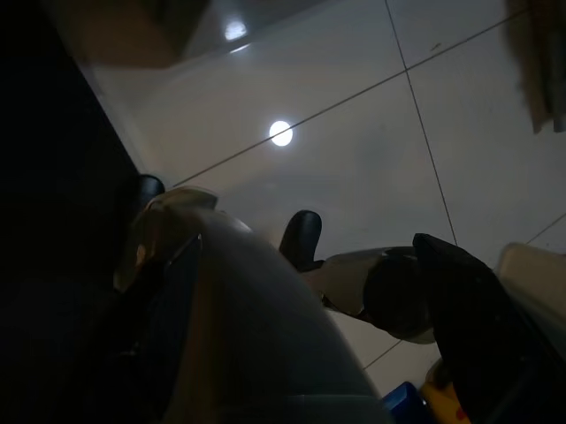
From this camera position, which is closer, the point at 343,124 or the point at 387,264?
the point at 387,264

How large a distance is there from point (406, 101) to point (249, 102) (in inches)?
13.07

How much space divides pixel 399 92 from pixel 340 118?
14.6 centimetres

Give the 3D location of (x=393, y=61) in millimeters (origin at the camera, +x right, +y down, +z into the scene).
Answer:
(209, -289, 703)

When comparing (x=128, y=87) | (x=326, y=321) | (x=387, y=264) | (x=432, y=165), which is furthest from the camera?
(x=432, y=165)

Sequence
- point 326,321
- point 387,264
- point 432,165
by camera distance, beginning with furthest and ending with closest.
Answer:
point 432,165
point 387,264
point 326,321

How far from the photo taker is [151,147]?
576 millimetres

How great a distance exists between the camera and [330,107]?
2.230 ft

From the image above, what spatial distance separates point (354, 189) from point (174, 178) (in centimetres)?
34.3

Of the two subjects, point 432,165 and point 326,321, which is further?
point 432,165

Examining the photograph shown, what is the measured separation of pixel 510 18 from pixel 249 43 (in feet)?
2.11

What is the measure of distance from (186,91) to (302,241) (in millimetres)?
323

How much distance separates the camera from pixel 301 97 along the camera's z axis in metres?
0.66

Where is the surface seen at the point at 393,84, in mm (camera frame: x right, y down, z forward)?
(213, -249, 715)

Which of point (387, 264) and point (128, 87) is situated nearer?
point (387, 264)

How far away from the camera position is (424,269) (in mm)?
103

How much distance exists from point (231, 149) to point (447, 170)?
1.576 ft

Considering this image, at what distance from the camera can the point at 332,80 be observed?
67.1cm

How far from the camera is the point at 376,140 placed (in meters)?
0.73

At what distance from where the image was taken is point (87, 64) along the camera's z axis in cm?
53.6

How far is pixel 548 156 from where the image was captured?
918 millimetres

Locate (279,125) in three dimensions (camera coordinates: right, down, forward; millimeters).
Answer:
(-10, -151, 651)

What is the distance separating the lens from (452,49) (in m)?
0.76
